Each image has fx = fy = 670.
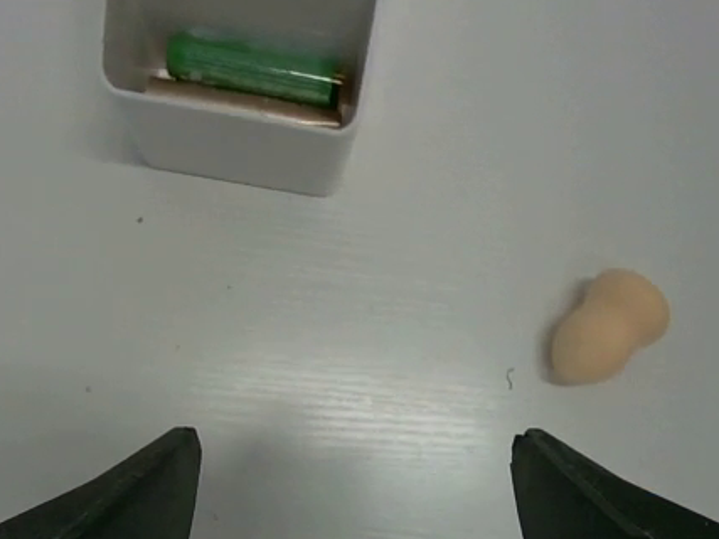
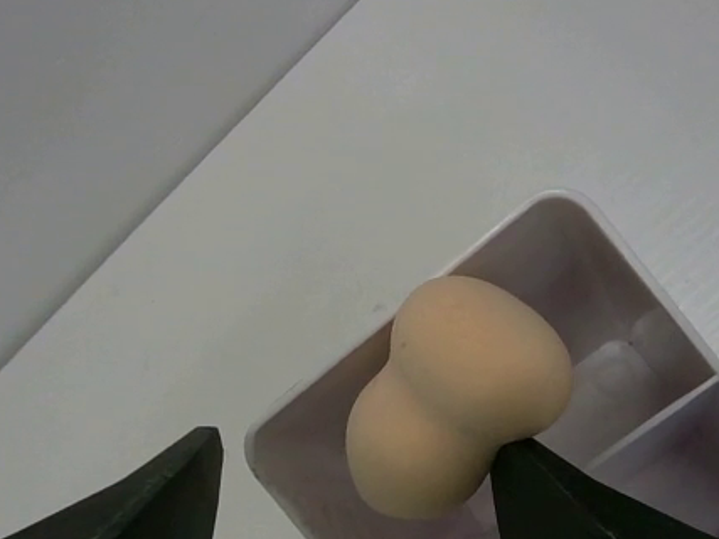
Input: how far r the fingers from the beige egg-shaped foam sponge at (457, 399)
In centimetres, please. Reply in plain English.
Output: 3.4cm.
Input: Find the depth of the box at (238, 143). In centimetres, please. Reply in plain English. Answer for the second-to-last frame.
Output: Maybe 26.0cm.
